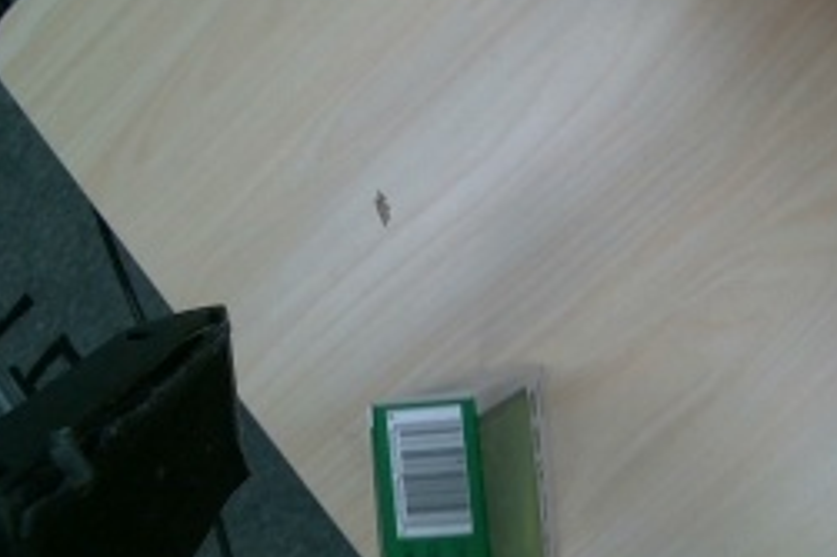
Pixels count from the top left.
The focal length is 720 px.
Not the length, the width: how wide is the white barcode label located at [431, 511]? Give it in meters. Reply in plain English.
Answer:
The white barcode label located at [431, 511] measures 0.018 m across.
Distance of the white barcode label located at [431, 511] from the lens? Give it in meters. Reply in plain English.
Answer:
The distance from the camera to the white barcode label located at [431, 511] is 0.178 m.
